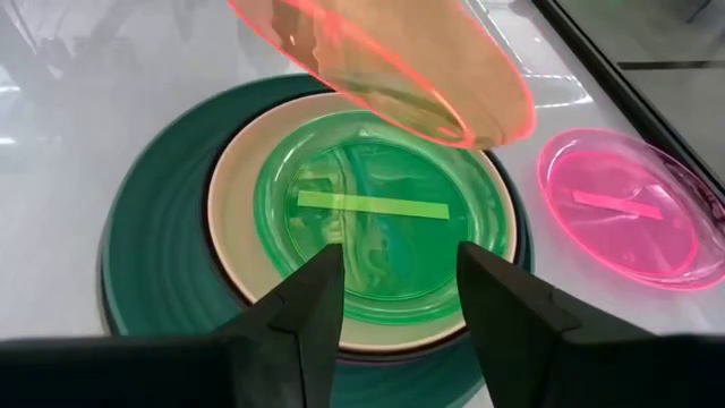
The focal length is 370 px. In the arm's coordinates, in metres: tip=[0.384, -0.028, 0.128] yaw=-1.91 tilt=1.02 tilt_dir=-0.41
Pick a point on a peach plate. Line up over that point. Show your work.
Peach plate: pixel (232, 186)
Going straight down, the gripper lands at: (364, 354)
Offset right in the image ≈ -0.080 m
Offset up in the image ≈ 0.091 m
Image right, in the arm's axes = (cos(yaw), sin(yaw)) = (cos(-1.91), sin(-1.91)) = (-0.333, -0.943)
Image up, in the arm's axes = (-sin(yaw), cos(yaw)) = (0.943, -0.333)
Move = offset right · image right + offset up · image up = -0.080 · (-0.333, -0.943) + 0.091 · (0.943, -0.333) = (0.112, 0.045) m
Goal = tip + move = (0.384, -0.028) + (0.112, 0.045) = (0.496, 0.017) m
Length of the move = √(0.112² + 0.045²) = 0.121 m
Lined up before moving (within 0.02 m)? 0.121 ≥ 0.02, so no
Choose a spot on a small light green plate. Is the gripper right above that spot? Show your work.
Small light green plate: pixel (374, 221)
Going straight down, the gripper lands at: (364, 354)
Offset right in the image ≈ 0.008 m
Offset up in the image ≈ 0.086 m
Image right, in the arm's axes = (cos(yaw), sin(yaw)) = (cos(-1.91), sin(-1.91)) = (-0.333, -0.943)
Image up, in the arm's axes = (-sin(yaw), cos(yaw)) = (0.943, -0.333)
Move = offset right · image right + offset up · image up = 0.008 · (-0.333, -0.943) + 0.086 · (0.943, -0.333) = (0.078, -0.036) m
Goal = tip + move = (0.384, -0.028) + (0.078, -0.036) = (0.462, -0.064) m
Length of the move = √(0.078² + (-0.036)²) = 0.086 m
Lined up (within 0.02 m)? 0.086 ≥ 0.02, so no
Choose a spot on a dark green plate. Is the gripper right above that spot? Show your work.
Dark green plate: pixel (159, 245)
Going straight down, the gripper lands at: (364, 354)
Offset right in the image ≈ -0.120 m
Offset up in the image ≈ 0.061 m
Image right, in the arm's axes = (cos(yaw), sin(yaw)) = (cos(-1.91), sin(-1.91)) = (-0.333, -0.943)
Image up, in the arm's axes = (-sin(yaw), cos(yaw)) = (0.943, -0.333)
Move = offset right · image right + offset up · image up = -0.120 · (-0.333, -0.943) + 0.061 · (0.943, -0.333) = (0.097, 0.093) m
Goal = tip + move = (0.384, -0.028) + (0.097, 0.093) = (0.481, 0.065) m
Length of the move = √(0.097² + 0.093²) = 0.134 m
Lined up (within 0.02 m)? 0.134 ≥ 0.02, so no
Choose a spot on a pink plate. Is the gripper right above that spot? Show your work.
Pink plate: pixel (623, 215)
Going straight down, the gripper lands at: (364, 354)
Offset right in the image ≈ 0.220 m
Offset up in the image ≈ 0.127 m
Image right, in the arm's axes = (cos(yaw), sin(yaw)) = (cos(-1.91), sin(-1.91)) = (-0.333, -0.943)
Image up, in the arm's axes = (-sin(yaw), cos(yaw)) = (0.943, -0.333)
Move = offset right · image right + offset up · image up = 0.220 · (-0.333, -0.943) + 0.127 · (0.943, -0.333) = (0.047, -0.250) m
Goal = tip + move = (0.384, -0.028) + (0.047, -0.250) = (0.431, -0.278) m
Length of the move = √(0.047² + (-0.250)²) = 0.254 m
Lined up (within 0.02 m)? 0.254 ≥ 0.02, so no
